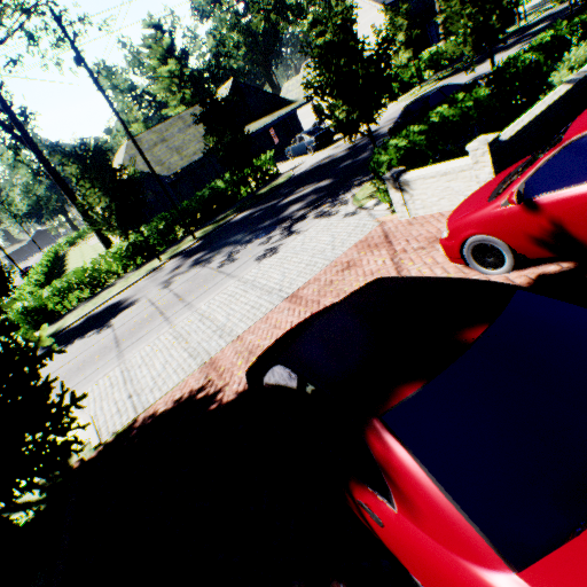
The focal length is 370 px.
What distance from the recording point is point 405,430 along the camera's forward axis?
1944 millimetres

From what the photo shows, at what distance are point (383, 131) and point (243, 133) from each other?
853cm

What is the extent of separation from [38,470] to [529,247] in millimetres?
7216

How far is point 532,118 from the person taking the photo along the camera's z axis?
7935 mm

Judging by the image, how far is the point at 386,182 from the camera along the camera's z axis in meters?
9.88

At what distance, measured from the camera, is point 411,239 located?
8679 millimetres

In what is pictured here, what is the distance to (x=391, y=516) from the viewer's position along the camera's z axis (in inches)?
78.8

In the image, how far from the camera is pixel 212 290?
12868mm

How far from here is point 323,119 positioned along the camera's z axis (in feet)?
45.4

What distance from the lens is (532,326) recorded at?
214 centimetres

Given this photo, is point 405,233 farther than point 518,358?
Yes

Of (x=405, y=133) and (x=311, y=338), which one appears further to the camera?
(x=405, y=133)

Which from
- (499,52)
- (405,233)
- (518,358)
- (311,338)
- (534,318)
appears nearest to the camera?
(518,358)

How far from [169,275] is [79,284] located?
7317 mm

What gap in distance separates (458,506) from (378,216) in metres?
10.7

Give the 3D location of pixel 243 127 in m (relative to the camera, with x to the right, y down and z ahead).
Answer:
(-2.94, -9.55, 20.90)

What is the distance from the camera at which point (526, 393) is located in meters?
1.86

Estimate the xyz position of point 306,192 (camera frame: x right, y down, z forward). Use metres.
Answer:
(0.60, -5.20, 18.70)

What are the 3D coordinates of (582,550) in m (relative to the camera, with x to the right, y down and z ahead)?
(1.07, 0.95, 1.42)

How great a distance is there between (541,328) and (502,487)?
931 millimetres

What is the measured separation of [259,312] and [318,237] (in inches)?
152

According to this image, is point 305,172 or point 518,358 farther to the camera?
point 305,172

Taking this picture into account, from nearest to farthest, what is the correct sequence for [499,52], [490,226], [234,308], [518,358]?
[518,358] → [490,226] → [234,308] → [499,52]
